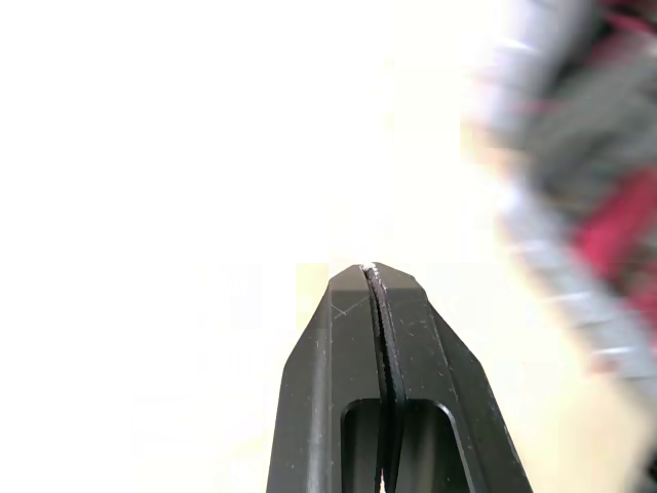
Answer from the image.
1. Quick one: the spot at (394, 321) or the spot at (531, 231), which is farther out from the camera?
The spot at (531, 231).
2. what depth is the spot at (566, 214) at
About 175 millimetres.
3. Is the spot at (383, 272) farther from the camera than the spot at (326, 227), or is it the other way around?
The spot at (326, 227).
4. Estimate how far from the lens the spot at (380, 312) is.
About 74 millimetres.
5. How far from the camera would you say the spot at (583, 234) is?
About 172 millimetres.
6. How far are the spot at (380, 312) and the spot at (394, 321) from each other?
About 5 millimetres.
